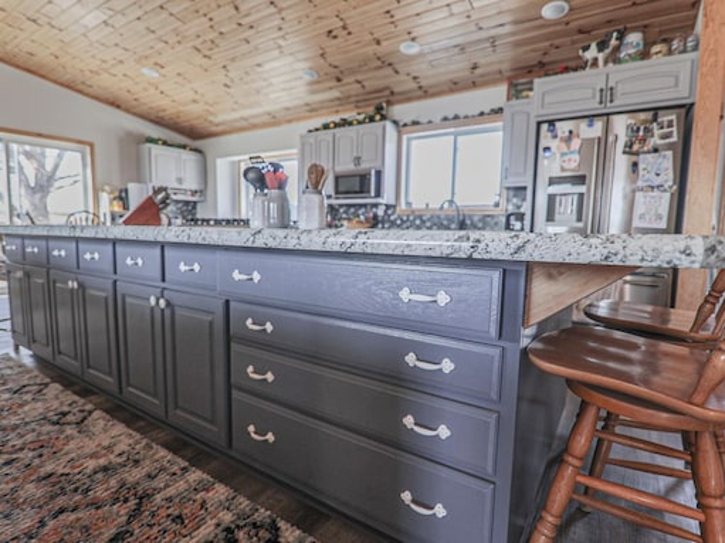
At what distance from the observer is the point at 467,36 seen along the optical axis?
354cm

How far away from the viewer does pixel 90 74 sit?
5335 mm

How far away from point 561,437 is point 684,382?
116cm

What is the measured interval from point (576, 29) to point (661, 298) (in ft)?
7.53

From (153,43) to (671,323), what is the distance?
5.35 m

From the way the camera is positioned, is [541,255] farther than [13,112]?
No

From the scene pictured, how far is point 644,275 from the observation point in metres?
2.76

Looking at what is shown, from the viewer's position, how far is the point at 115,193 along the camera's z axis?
6090 millimetres

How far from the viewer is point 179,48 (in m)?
4.48

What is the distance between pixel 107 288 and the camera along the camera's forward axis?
1857 mm

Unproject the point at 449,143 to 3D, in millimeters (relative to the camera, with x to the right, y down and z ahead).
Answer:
(1009, -1488, 4565)

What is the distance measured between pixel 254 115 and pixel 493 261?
232 inches

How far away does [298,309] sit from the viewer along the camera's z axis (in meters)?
1.18

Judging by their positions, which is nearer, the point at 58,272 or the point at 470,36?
the point at 58,272

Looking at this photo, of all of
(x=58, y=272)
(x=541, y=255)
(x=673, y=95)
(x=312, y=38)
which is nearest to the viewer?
(x=541, y=255)

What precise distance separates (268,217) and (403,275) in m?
0.64

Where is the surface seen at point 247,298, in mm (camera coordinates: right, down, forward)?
(-381, 90, 1302)

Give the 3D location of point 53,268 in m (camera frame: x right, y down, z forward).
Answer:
(-1.79, -0.02, 2.27)

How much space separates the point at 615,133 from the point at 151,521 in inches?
137

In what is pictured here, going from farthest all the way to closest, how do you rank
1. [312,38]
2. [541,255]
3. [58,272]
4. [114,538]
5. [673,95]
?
1. [312,38]
2. [673,95]
3. [58,272]
4. [114,538]
5. [541,255]

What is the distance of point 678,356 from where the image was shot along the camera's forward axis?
1.02 metres

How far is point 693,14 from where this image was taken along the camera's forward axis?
9.76 feet
